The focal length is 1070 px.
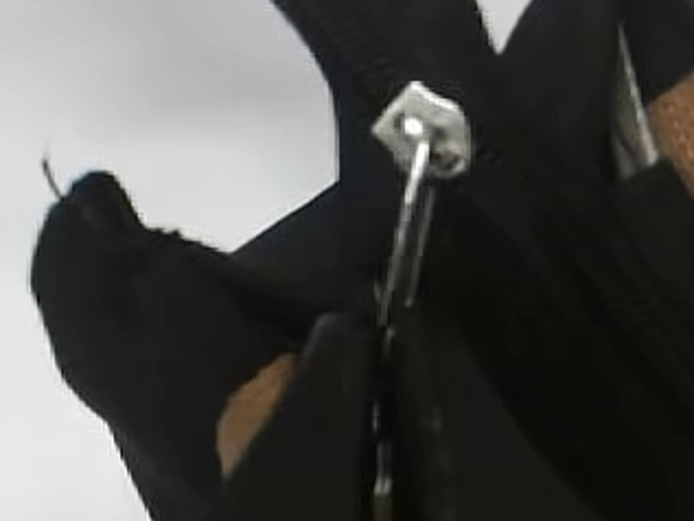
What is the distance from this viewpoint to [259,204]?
34.3 cm

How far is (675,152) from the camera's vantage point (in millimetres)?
169

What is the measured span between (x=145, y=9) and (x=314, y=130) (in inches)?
2.81

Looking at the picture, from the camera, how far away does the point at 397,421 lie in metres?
0.108

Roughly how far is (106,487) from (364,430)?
25.2 cm

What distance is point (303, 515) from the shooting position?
0.082 metres

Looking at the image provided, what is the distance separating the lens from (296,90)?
1.142ft

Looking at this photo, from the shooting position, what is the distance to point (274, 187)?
0.343 meters

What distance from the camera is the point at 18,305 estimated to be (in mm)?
344

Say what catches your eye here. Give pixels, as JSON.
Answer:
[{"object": "silver zipper", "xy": [414, 145]}]

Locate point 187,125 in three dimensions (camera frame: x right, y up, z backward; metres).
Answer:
(-0.052, 0.044, -0.350)

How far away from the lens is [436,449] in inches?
3.56

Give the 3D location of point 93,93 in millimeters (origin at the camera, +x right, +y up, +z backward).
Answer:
(-83, 55, -355)

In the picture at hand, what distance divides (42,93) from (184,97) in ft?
0.155

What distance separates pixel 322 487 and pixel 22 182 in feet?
0.946
